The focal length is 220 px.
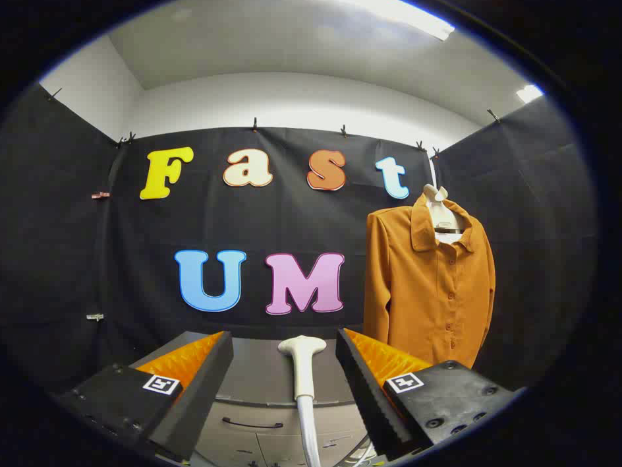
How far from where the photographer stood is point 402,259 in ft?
1.48

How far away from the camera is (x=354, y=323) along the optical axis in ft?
3.13

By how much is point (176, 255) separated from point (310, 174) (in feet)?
2.51

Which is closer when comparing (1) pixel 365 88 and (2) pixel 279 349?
(2) pixel 279 349

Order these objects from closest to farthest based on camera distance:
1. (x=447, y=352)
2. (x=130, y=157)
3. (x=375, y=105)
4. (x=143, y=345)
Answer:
(x=447, y=352), (x=143, y=345), (x=130, y=157), (x=375, y=105)

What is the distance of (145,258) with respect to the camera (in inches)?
30.52

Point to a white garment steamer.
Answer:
(303,365)

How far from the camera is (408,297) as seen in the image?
42.7 cm

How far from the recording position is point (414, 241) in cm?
46.2

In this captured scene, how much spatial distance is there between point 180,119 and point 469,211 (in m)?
1.80

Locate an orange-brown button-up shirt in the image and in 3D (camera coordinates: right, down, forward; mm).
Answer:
[431, 287], at (289, 139, 438)

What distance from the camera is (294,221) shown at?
0.97 metres

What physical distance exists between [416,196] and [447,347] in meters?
1.01

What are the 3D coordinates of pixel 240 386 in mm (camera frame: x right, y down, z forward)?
(-116, 317, 278)

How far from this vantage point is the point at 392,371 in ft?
0.27

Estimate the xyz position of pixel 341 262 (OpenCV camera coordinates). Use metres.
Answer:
(0.143, 0.150, 0.985)

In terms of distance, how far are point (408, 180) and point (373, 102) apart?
754 mm

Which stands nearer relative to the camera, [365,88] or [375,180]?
[375,180]

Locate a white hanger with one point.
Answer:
(438, 206)

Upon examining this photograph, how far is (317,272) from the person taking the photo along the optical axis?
3.117 ft

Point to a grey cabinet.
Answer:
[248,425]
